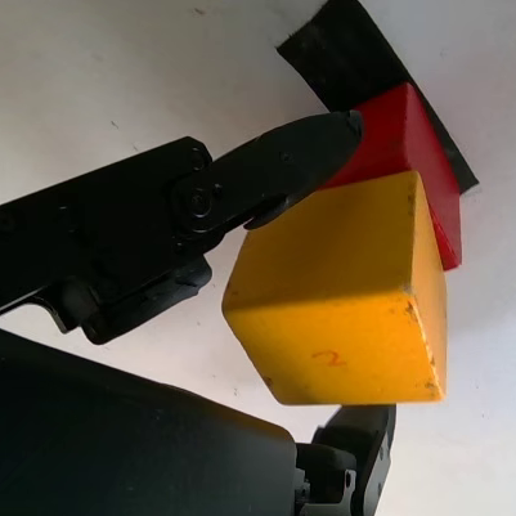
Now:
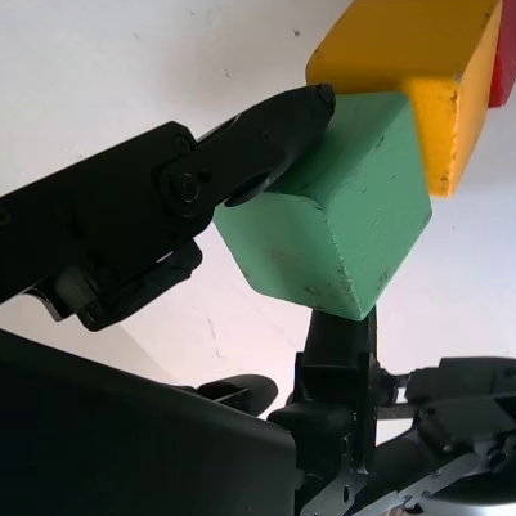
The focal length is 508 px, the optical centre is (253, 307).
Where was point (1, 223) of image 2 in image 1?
on the gripper
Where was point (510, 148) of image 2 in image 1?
[480, 283]
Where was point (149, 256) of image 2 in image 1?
on the gripper
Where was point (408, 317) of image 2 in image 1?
[432, 464]
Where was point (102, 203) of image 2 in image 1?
on the gripper
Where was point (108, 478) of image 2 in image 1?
on the gripper
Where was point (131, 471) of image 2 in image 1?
on the gripper
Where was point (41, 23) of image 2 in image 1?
out of view
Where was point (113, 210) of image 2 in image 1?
on the gripper
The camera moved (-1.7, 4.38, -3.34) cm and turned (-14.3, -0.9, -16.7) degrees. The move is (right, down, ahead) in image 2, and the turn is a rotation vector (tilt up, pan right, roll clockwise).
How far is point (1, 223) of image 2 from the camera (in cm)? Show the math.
Same point in image 1: it moves with the camera, so can't triangulate
Depth ≈ 7.3 cm
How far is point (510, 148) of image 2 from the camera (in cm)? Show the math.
Same point in image 1: (480, 283)
Lens distortion: small
Corrected for the turn = (480, 283) rotated by (14.3, 0.9, 16.7) degrees = (512, 224)
Shift in y = 224 - 148 = 76 px
Pixels from centre = 224 - 307 = -83 px
Depth = (focal length * move down - pixels from centre * move ahead) / shift = (508 * 4.38 - (-83) * (-3.34)) / 76 = (2225.04 - 277.22) / 76 = 1947.82 / 76 = 25.6 cm
